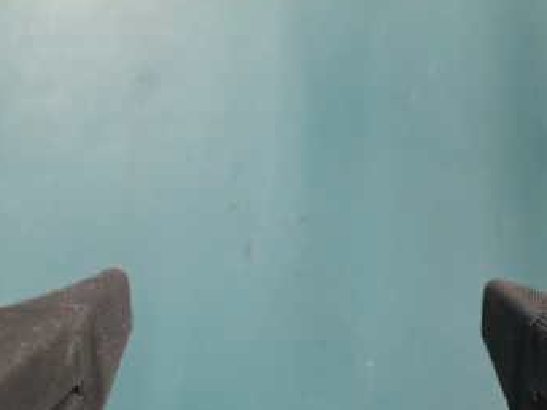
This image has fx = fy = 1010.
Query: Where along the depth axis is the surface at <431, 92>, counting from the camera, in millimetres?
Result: 302 mm
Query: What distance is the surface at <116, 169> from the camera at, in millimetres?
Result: 285 mm
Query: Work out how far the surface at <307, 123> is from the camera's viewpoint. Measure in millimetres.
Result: 295 mm
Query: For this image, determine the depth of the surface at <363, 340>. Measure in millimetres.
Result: 261 mm
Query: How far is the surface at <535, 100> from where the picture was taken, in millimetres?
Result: 301 mm
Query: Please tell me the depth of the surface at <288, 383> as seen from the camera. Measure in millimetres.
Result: 255 mm
